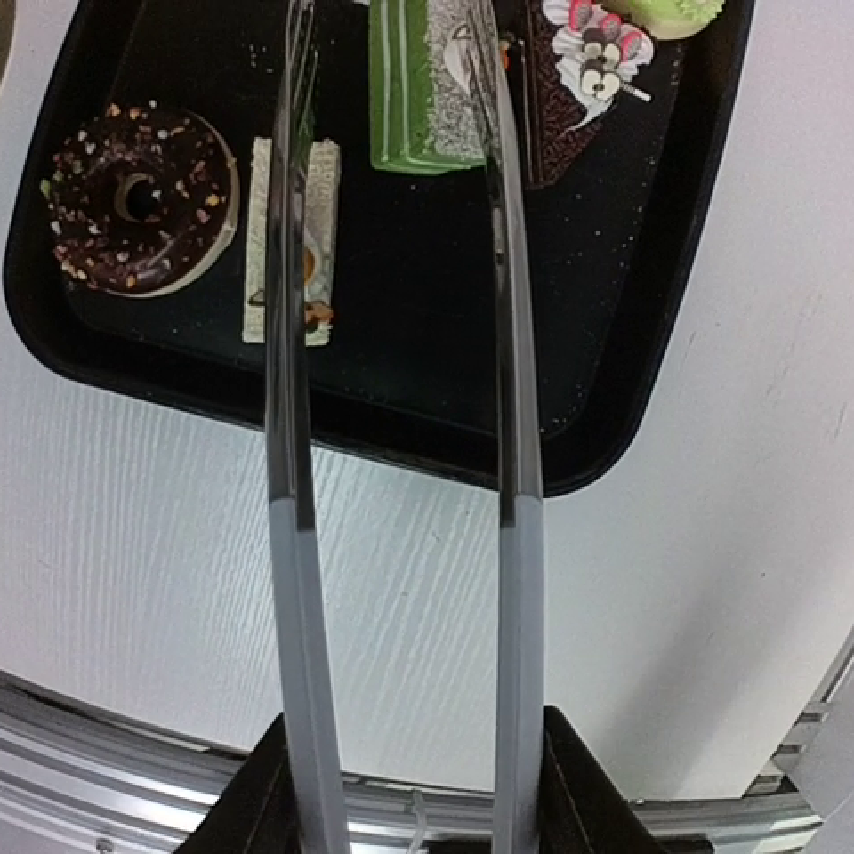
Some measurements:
**Question:** Under 0.3 metres from my fingertips to the black tray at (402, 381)? Write 1 for yes and 0 for no.
**Answer:** 1

**Question:** For a straight-on approach to the small cake at (426, 134), what lateral and vertical repositioning does the gripper need first, in metres?
**Answer:** right: 0.003 metres, then up: 0.092 metres

**Question:** How far must I translate sideways so my jaws align with the chocolate doughnut, in metres?
**Answer:** left: 0.097 metres

**Question:** Report the distance the small cake at (426, 134) lies ahead of the fingertips along the gripper's heading. In metres, please.
**Answer:** 0.120 metres

**Question:** Determine if the end effector, advanced 0.4 metres along its pointing direction, would still be short of the chocolate doughnut. Write 1 for yes and 0 for no.
**Answer:** 0

